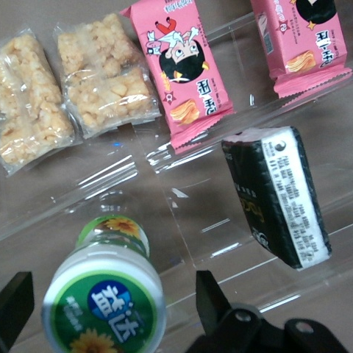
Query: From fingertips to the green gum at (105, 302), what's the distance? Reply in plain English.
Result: Measured from the fingertips, the green gum at (105, 302) is 3.5 centimeters away.
